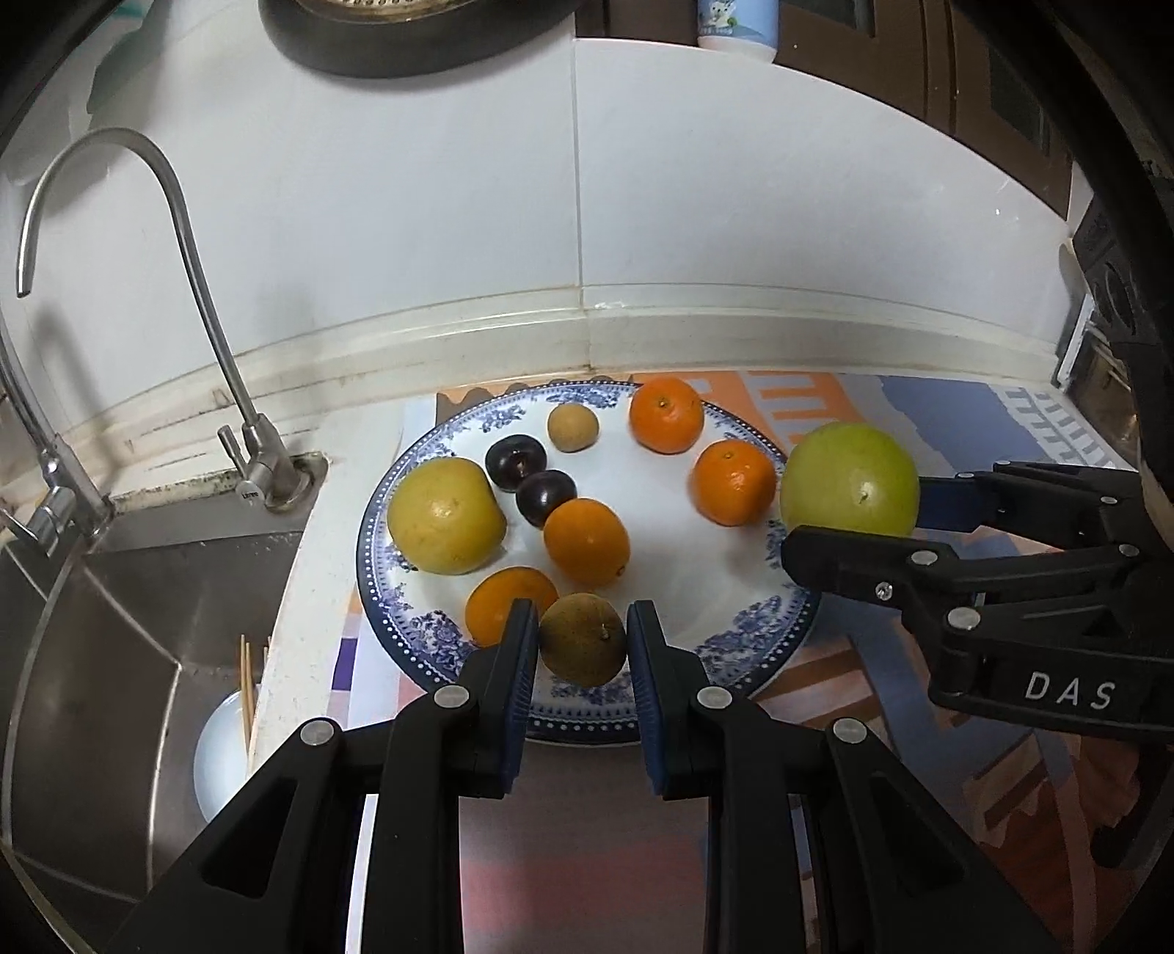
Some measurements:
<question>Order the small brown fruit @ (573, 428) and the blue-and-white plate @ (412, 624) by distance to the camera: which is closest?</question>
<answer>The blue-and-white plate is nearer.</answer>
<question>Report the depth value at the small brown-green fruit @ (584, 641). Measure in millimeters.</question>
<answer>It's about 116 mm away.</answer>
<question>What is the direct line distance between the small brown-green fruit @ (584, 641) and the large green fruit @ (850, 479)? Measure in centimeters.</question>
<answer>Looks like 9.0 cm.</answer>
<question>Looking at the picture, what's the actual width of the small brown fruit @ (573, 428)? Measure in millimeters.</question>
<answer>Around 29 mm across.</answer>
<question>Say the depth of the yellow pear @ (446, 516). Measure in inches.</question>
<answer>6.6 in or so.</answer>
